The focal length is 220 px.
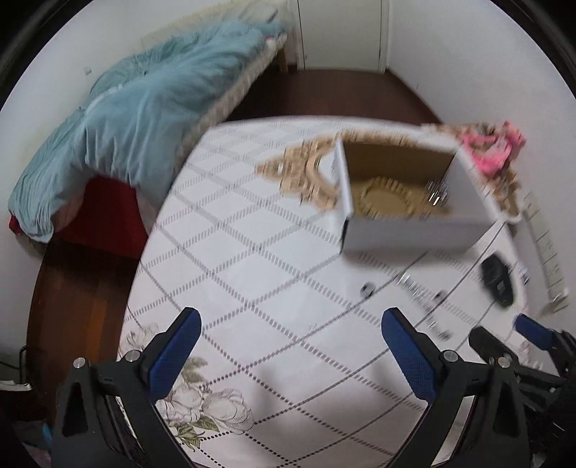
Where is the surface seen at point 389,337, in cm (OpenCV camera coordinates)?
(5.2, 4.8, 10.0)

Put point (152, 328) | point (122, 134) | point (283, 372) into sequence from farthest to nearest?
point (122, 134) → point (152, 328) → point (283, 372)

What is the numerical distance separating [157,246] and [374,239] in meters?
0.282

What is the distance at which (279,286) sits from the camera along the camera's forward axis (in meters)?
0.234

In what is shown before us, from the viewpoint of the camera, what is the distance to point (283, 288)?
23.2cm

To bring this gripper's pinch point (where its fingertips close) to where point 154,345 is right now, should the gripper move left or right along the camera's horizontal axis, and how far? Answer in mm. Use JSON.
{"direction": "left", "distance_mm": 55}

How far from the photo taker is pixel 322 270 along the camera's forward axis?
237 millimetres

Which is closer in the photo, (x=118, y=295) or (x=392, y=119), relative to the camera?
(x=118, y=295)

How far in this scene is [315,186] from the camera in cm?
29.9

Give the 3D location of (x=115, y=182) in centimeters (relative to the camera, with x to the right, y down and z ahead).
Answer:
(-34.6, -12.3, 32.5)

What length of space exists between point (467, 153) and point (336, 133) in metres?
0.292

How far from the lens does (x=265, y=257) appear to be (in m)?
0.252

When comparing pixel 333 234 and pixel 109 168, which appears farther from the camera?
pixel 109 168

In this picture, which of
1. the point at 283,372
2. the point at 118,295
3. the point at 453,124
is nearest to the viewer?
the point at 283,372

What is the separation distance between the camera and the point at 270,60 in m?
0.924

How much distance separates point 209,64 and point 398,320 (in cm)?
70.2

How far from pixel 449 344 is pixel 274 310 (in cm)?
20.0

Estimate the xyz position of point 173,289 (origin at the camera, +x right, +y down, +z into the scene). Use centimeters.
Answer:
(-14.3, 5.5, 24.1)

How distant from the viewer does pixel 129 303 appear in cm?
23.4

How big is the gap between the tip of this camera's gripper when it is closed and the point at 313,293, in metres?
0.100

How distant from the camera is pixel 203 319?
221mm

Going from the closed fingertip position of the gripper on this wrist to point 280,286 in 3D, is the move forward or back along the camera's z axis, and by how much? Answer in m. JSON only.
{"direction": "forward", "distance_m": 0.102}

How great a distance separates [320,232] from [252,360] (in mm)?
164

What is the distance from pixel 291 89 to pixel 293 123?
150.7 centimetres

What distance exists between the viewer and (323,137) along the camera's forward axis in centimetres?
35.8

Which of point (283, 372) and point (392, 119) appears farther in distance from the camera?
point (392, 119)

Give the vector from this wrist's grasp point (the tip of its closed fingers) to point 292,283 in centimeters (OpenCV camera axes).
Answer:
(0.4, 0.7, 10.3)
